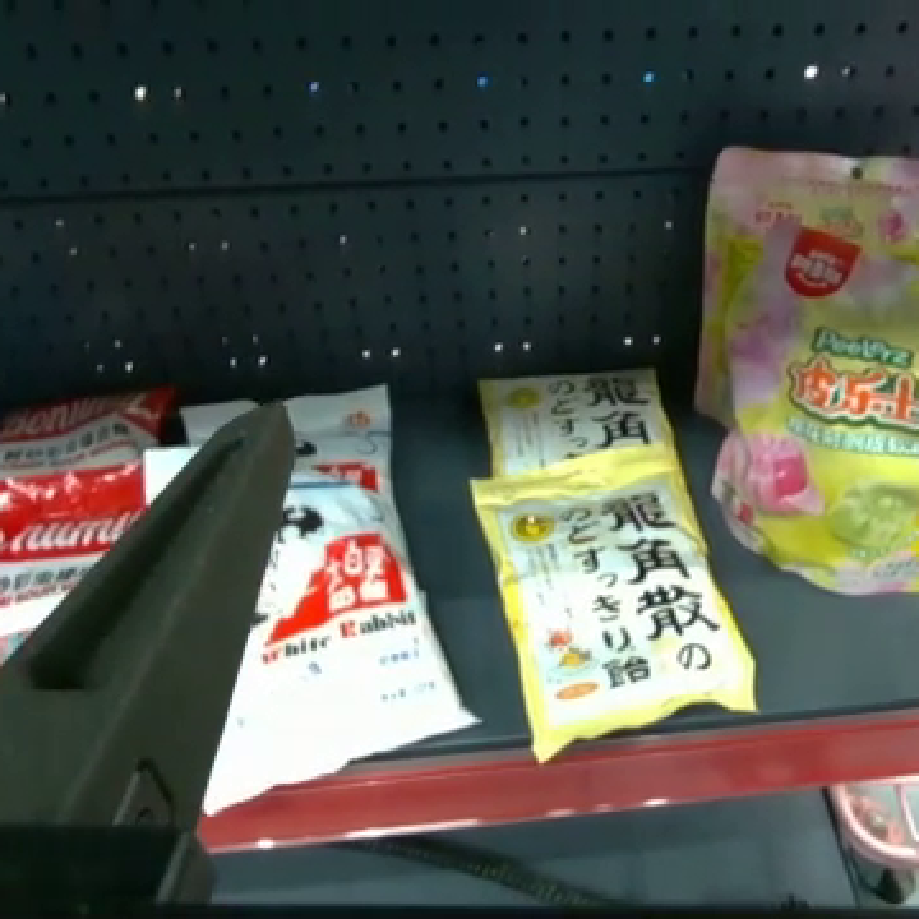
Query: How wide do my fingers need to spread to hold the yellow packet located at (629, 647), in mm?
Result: Approximately 117 mm.
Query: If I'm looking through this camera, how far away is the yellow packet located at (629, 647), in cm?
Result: That's 45.6 cm.
